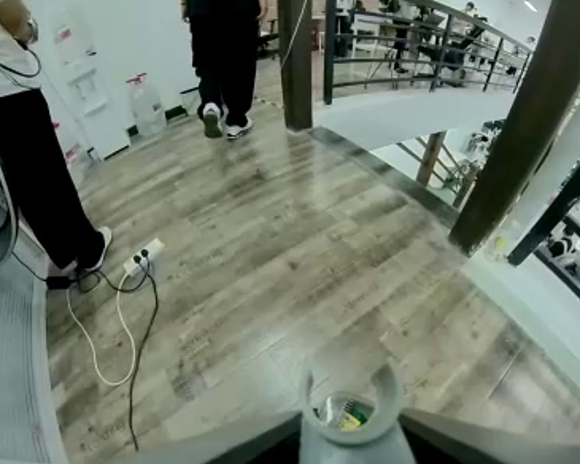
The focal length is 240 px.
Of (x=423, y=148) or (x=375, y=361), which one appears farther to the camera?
(x=423, y=148)

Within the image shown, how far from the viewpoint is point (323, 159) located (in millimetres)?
1543

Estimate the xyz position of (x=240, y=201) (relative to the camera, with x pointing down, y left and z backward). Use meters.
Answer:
(-0.167, 0.262, -1.334)

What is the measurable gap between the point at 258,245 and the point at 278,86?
257.1 cm

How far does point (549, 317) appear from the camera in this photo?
0.554 metres

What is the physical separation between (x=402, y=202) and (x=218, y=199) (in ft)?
3.242

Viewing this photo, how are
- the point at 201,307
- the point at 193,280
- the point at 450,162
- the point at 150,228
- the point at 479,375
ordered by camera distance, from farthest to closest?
the point at 450,162 → the point at 150,228 → the point at 193,280 → the point at 201,307 → the point at 479,375

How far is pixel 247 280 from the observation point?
0.968 meters

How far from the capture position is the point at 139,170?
1830 mm

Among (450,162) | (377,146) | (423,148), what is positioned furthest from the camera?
(450,162)

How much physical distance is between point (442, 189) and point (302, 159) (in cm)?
346.0

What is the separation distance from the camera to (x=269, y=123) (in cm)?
206.4

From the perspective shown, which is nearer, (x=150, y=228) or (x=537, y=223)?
(x=537, y=223)

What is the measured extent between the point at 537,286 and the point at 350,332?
2.730 ft

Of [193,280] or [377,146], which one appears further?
[377,146]

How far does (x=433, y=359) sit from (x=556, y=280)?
74.5cm

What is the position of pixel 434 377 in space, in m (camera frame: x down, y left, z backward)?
(0.463, -0.463, -0.590)

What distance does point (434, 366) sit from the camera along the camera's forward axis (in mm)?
616

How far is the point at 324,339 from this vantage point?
750 millimetres

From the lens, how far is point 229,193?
139.8 cm

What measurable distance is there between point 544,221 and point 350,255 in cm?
77.4

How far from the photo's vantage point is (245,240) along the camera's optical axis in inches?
44.16

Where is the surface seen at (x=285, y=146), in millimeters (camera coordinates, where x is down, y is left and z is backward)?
(-590, 43, -1716)
